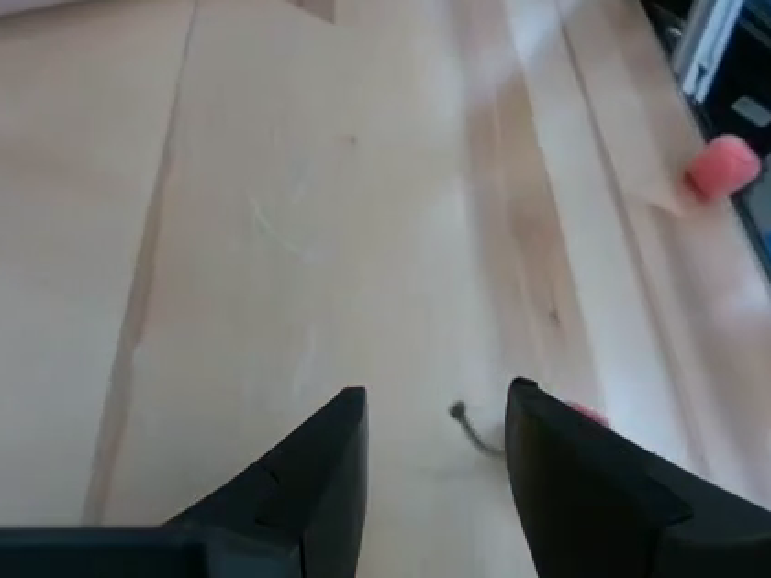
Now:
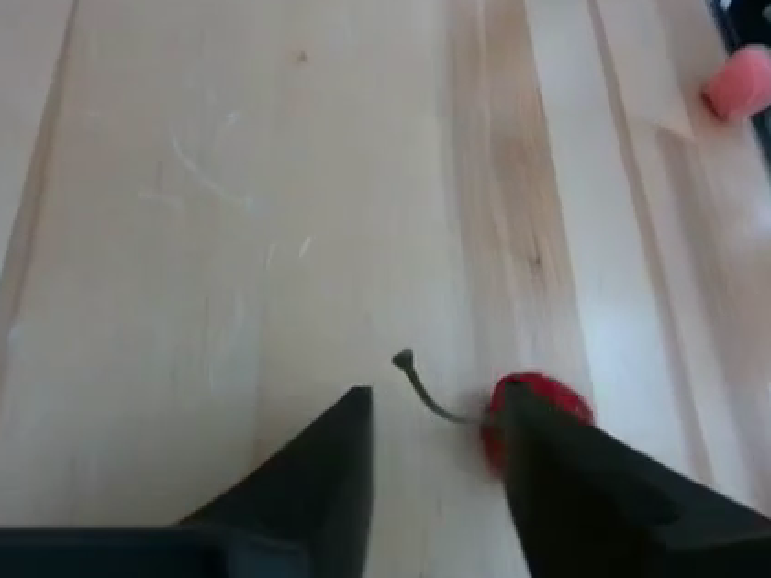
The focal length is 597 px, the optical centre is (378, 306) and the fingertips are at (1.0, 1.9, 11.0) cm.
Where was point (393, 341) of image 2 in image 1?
[436, 382]
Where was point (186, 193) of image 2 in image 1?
[266, 247]
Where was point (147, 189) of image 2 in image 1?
[236, 242]
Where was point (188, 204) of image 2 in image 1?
[267, 256]
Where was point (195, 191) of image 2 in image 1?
[273, 246]
